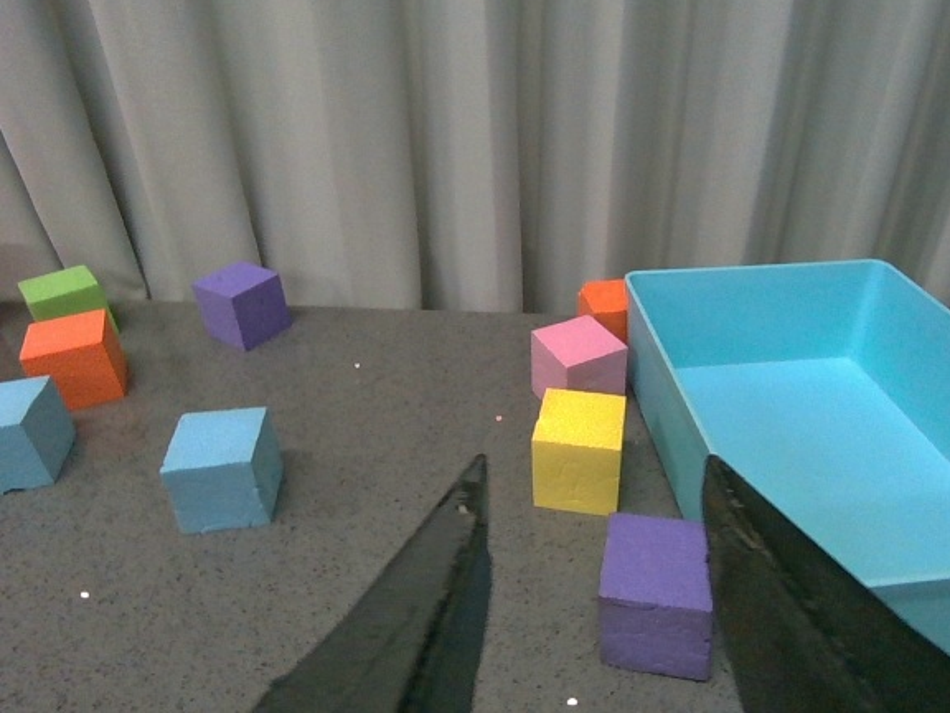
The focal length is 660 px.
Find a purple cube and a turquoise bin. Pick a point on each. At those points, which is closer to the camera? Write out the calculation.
Purple cube: pixel (653, 606), depth ≈ 33.0 cm
Turquoise bin: pixel (893, 431), depth ≈ 52.8 cm
Comparison: 33.0 < 52.8
Closer to the camera: purple cube
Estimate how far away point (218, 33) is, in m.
0.593
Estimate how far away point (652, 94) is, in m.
0.642
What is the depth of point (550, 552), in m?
0.430
